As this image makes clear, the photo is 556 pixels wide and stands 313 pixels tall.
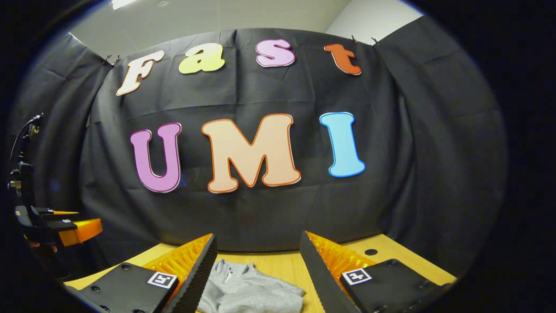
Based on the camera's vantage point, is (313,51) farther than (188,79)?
Yes

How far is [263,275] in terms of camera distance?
1.271 feet

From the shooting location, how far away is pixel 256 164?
0.628 meters

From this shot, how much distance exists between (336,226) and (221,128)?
634mm

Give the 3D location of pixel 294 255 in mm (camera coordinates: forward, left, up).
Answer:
(554, -76, -438)

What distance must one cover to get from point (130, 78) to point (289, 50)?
2.764 ft

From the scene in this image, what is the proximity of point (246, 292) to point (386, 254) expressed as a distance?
504 millimetres

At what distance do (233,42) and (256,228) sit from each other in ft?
3.386

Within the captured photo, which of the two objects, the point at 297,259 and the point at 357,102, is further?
the point at 357,102

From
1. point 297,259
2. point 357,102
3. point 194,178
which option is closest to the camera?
point 297,259

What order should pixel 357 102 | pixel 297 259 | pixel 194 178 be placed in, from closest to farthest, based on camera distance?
pixel 297 259 → pixel 194 178 → pixel 357 102

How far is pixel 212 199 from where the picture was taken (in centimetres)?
60.0

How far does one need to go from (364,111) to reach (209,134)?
70.7 centimetres

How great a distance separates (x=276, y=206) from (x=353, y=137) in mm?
460

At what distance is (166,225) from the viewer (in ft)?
1.832

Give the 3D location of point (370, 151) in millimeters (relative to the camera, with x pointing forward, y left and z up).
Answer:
(659, -404, 31)

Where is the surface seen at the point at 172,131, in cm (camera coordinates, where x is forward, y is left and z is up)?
(57.3, 41.6, 12.2)

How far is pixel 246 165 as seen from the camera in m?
0.624

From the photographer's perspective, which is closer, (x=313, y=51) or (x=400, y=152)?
(x=400, y=152)

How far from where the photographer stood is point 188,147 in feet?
1.967

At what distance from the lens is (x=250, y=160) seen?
24.71 inches

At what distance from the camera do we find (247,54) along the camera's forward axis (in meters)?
0.715

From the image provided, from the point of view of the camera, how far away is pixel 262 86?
27.24 inches
